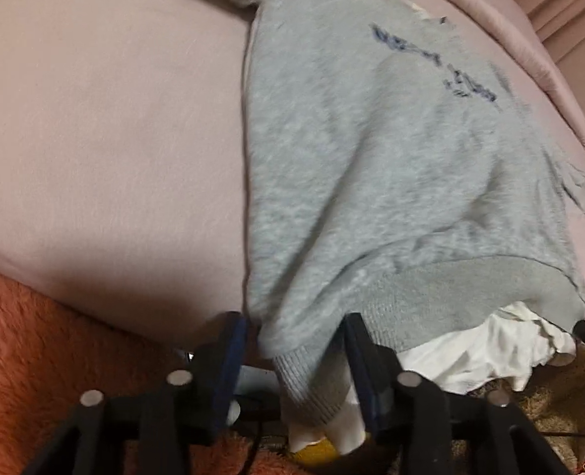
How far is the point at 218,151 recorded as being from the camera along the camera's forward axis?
0.133m

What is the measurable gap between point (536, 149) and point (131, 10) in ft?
1.501

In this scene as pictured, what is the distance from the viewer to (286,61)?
0.172 m

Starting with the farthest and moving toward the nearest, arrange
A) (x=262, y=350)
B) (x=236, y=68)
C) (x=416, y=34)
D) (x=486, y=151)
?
(x=416, y=34)
(x=486, y=151)
(x=236, y=68)
(x=262, y=350)

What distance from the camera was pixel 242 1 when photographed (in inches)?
6.79

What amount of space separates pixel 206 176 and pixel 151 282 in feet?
0.168

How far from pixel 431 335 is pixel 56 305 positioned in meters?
0.163

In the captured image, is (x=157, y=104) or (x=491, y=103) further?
(x=491, y=103)

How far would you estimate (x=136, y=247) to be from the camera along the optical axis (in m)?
0.107

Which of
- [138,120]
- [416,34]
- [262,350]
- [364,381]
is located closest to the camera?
[364,381]

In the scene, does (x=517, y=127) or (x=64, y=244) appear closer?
(x=64, y=244)

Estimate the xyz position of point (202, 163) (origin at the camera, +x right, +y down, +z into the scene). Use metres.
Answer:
(-0.040, -0.033, 0.128)

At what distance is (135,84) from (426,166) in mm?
178

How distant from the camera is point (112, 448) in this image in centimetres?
5.0

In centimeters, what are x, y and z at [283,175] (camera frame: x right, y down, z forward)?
(-0.4, -2.8, 13.8)

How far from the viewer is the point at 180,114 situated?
13.2 cm

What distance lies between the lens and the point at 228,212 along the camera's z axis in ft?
0.412

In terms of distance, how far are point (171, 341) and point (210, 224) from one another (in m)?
0.049

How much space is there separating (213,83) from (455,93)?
23.3 centimetres

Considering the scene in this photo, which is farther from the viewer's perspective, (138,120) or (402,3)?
(402,3)

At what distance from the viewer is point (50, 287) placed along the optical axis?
91 mm

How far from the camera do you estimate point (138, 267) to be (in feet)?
0.343

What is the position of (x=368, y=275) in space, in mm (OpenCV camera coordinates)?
(32, 16, 125)
